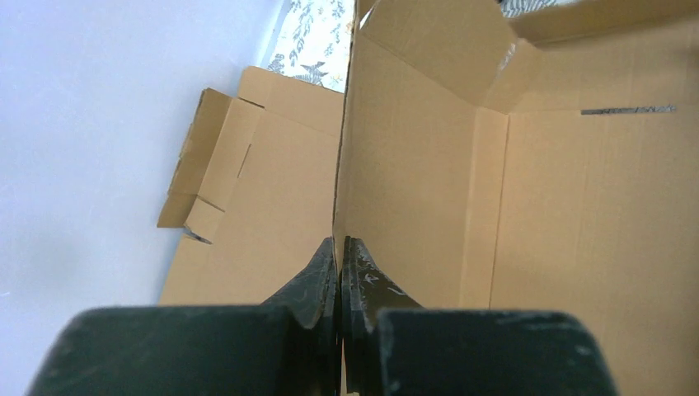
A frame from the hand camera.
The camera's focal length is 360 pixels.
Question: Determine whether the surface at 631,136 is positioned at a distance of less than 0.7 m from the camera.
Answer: yes

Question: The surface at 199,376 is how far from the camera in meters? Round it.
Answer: roughly 0.03 m

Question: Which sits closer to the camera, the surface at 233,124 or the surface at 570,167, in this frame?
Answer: the surface at 570,167

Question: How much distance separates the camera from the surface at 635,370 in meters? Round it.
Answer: roughly 0.27 m

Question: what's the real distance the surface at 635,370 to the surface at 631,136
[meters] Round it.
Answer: roughly 0.19 m

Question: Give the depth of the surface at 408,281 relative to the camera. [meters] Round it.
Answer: roughly 0.27 m

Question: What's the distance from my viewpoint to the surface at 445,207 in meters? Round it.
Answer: roughly 0.30 m

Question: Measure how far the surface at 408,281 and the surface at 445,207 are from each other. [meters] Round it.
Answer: roughly 0.07 m

